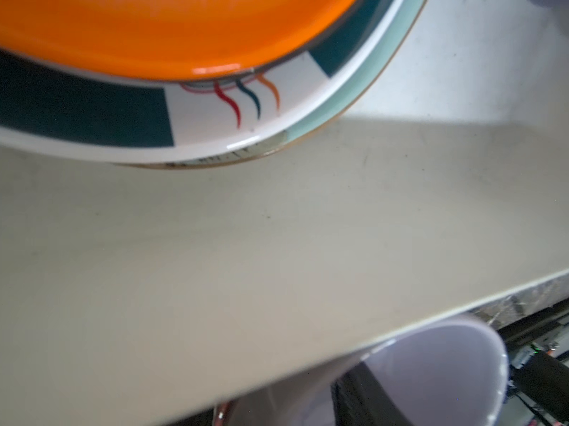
Prompt: Hey, is the orange plate seen at column 138, row 39 within 68 millimetres of your fingertips right now?
Response: no

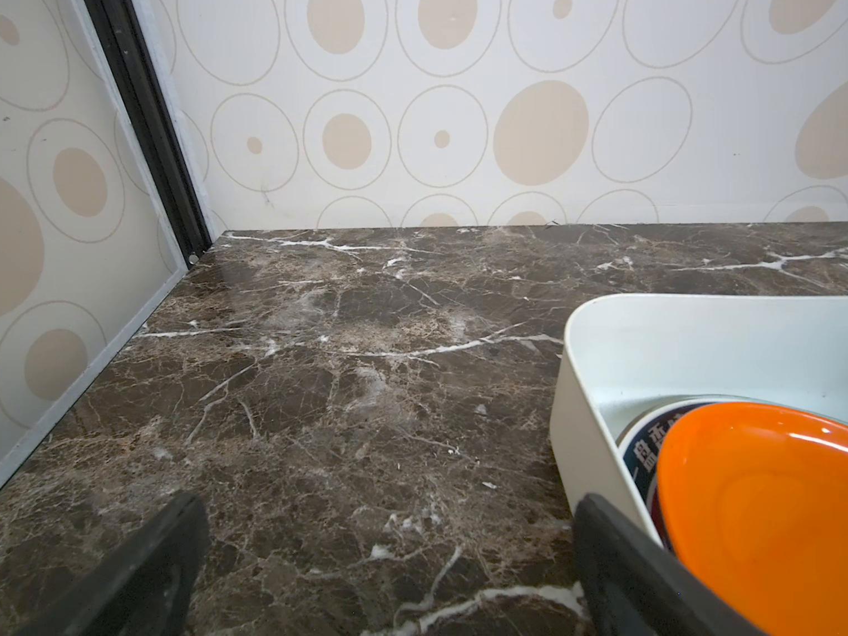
Prompt: Hey, is the orange plate seen at column 796, row 502 within 400 millimetres of your fingertips right now?
Response: yes

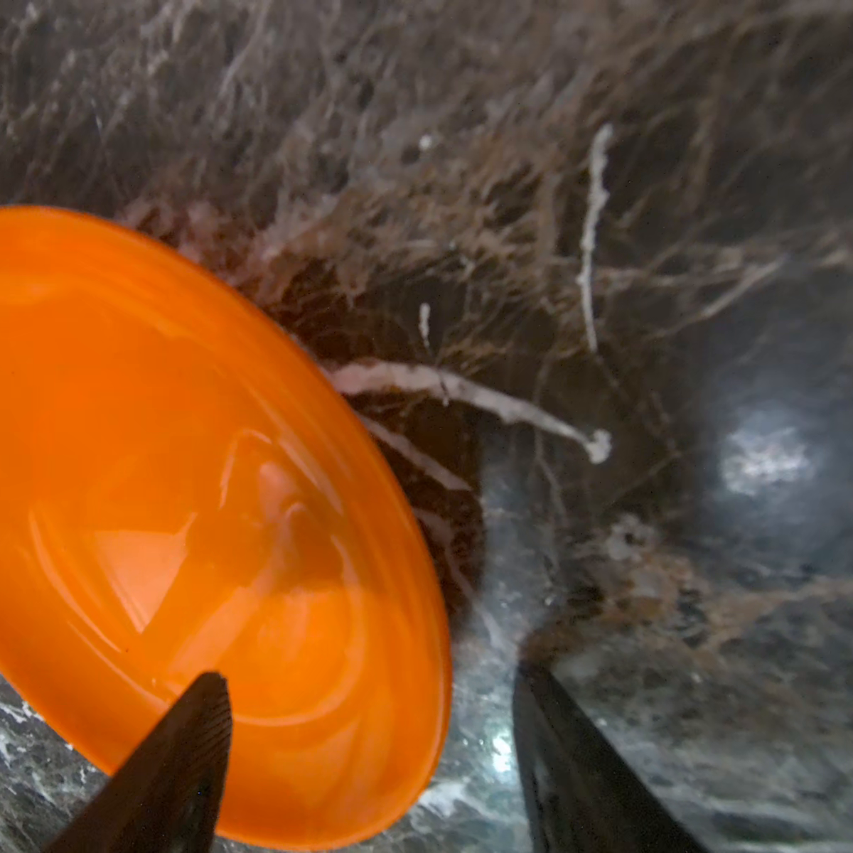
Prompt: Hey, is the orange plate seen at column 158, row 507 within 27 millimetres of your fingertips right now?
Response: no

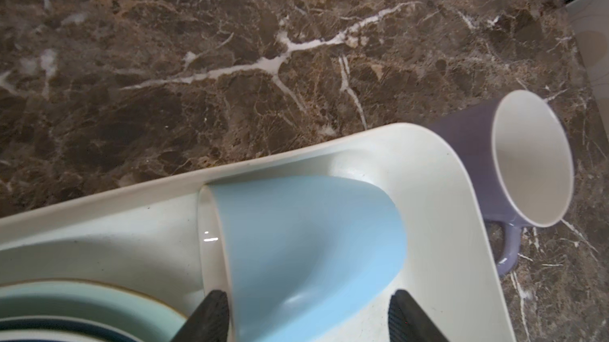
Prompt: Hey, is the lavender mug seen at column 535, row 176 within 100 millimetres of your fingertips right now?
Response: no

